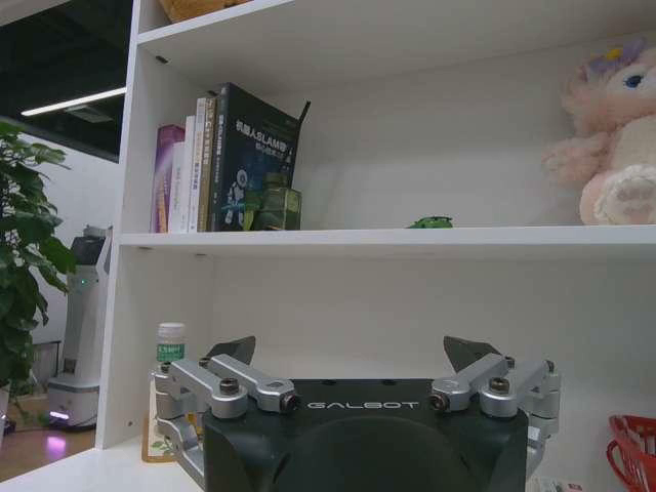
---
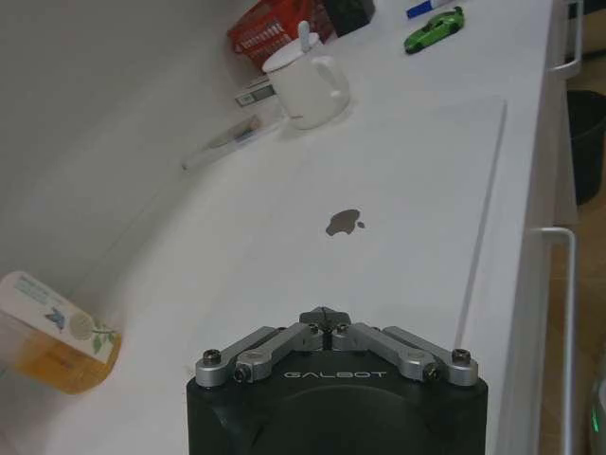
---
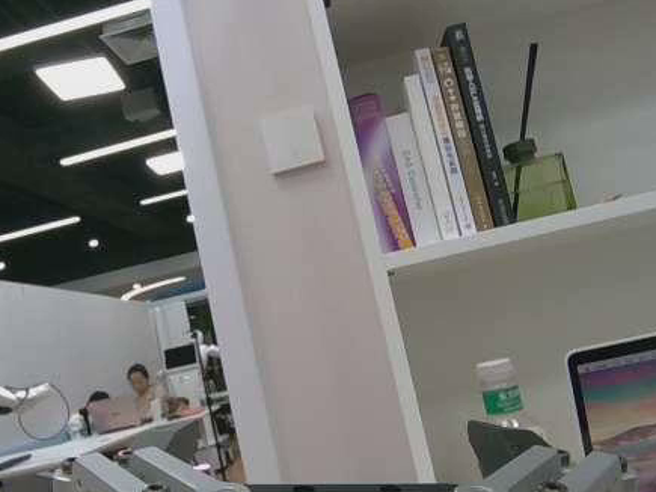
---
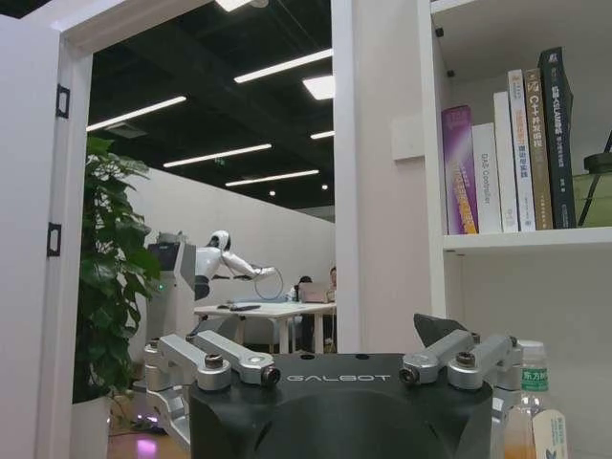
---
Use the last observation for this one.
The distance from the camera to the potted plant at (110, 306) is seventy-six inches.
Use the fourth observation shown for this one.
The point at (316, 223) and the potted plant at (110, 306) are one hundred ninety-five inches apart.
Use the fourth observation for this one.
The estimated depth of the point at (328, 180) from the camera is two hundred sixty-eight inches.
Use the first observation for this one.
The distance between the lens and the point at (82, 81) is two hundred twelve inches.
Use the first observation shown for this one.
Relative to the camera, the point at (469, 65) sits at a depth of twenty-seven inches.
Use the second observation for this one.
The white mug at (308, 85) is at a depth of twenty-one inches.
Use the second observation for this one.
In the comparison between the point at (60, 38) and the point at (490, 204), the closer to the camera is the point at (490, 204).
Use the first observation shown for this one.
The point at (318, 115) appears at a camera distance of thirty-two inches.
